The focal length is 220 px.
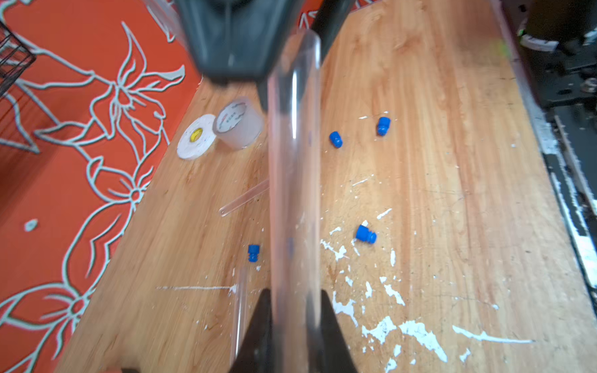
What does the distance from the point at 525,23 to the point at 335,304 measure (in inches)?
15.71

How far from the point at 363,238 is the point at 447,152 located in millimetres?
137

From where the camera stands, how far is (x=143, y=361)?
0.337 metres

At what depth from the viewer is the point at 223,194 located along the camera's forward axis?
415mm

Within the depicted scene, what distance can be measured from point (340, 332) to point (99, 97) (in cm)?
68.7

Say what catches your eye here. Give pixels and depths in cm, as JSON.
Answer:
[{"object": "stoppers", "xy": [366, 233], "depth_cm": 25.5}]

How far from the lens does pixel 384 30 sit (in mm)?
404

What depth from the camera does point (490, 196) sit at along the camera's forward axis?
22.3 cm

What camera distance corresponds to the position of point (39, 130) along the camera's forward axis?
430 mm

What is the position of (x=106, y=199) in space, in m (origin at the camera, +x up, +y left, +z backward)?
(-0.027, 0.440, -0.520)

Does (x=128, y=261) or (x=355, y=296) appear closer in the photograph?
(x=355, y=296)

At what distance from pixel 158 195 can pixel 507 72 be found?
2.131 ft

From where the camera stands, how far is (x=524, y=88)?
251 mm

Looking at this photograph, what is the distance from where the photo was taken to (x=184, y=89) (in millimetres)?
698

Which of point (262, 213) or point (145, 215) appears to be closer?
point (262, 213)

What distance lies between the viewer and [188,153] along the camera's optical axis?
0.526 m

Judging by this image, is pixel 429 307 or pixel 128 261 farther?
pixel 128 261

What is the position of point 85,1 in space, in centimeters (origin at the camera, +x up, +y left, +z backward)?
(38.9, 47.8, -48.8)
